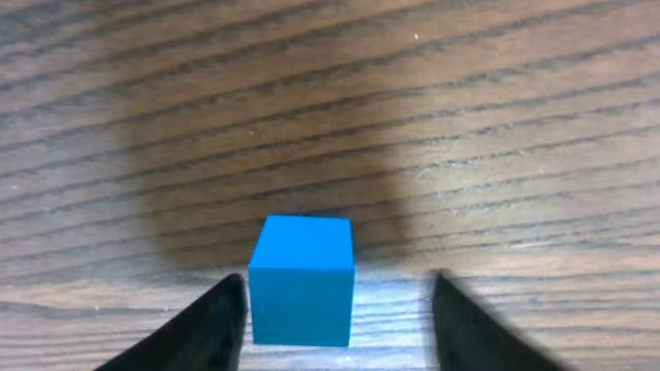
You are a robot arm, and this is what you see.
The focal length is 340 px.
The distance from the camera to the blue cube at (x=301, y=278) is 8.2 cm.
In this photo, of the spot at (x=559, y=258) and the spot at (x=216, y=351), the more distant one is the spot at (x=559, y=258).
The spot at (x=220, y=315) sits 8.0 cm from the camera.
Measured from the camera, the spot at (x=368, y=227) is 10.8 cm away.
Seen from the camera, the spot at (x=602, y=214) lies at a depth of 10.6 cm.
